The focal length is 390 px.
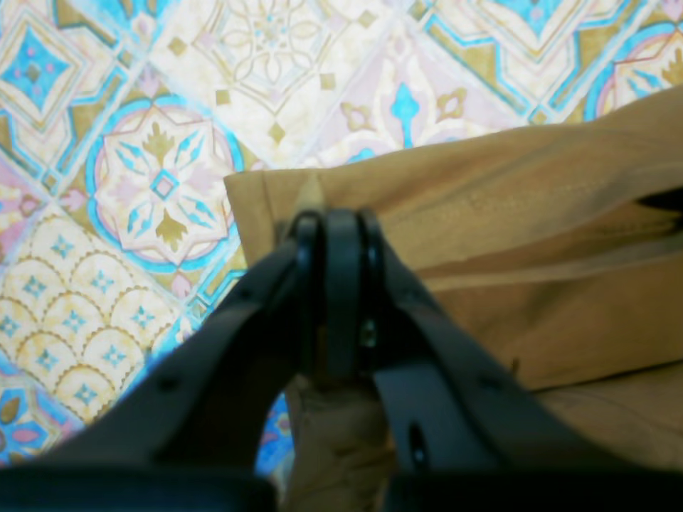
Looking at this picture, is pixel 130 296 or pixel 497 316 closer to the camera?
pixel 497 316

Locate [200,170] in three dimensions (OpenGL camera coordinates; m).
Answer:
(-0.071, 0.043, -0.195)

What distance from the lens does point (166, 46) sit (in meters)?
0.191

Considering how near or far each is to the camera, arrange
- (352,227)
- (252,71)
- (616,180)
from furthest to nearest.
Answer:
1. (252,71)
2. (616,180)
3. (352,227)

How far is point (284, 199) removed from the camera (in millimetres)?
184

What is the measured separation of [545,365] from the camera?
0.566ft

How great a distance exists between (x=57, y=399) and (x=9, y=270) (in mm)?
77

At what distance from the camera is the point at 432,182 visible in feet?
0.560

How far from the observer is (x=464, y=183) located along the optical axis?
0.170 metres

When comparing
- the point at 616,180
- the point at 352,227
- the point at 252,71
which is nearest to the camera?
the point at 352,227

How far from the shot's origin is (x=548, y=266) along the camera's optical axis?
168mm

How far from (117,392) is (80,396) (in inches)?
0.90

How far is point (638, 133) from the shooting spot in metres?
0.161

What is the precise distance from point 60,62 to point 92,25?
0.083 ft

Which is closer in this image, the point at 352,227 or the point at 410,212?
the point at 352,227

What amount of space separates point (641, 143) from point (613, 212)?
0.030m

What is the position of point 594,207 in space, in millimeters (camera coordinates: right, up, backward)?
(106, 20, -162)

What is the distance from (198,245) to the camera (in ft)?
0.655

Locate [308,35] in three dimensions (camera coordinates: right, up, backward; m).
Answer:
(-0.016, 0.105, -0.184)

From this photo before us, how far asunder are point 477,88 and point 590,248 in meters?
0.088

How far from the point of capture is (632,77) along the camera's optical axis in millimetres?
174

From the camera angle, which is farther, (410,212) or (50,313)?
(50,313)
